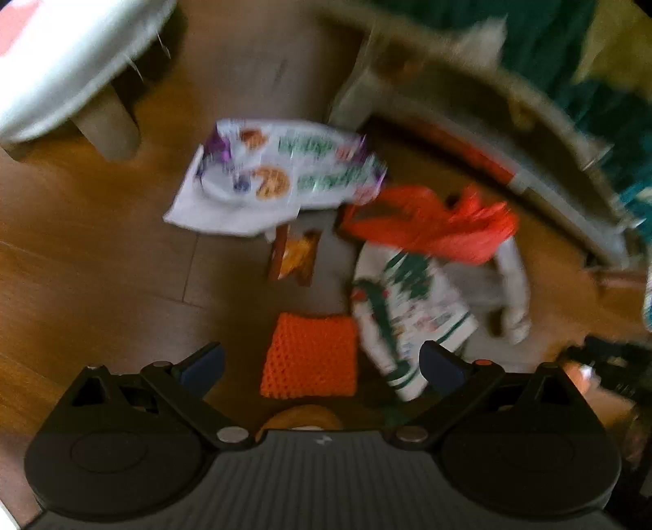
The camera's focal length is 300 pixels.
Q: So how far away from us is the spot at pixel (431, 215) in this picture? A rough figure will do.
A: About 0.32 m.
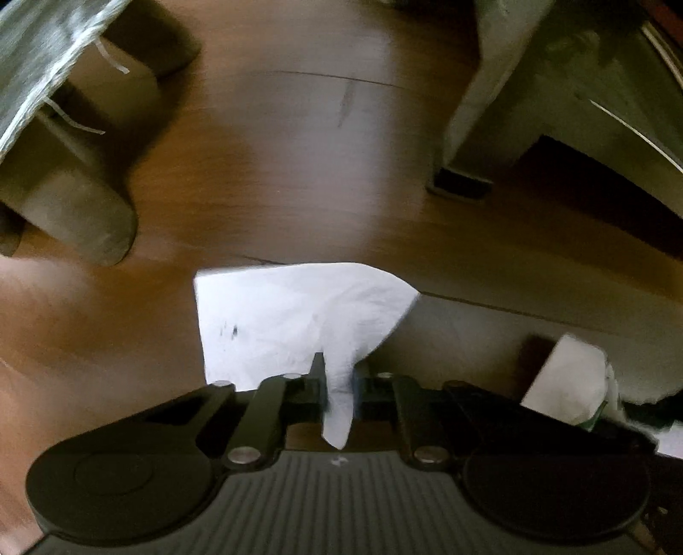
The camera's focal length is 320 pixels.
Q: So how far away from us is the spot at pixel (405, 42) in this picture? A rough figure will do.
A: About 0.19 m.
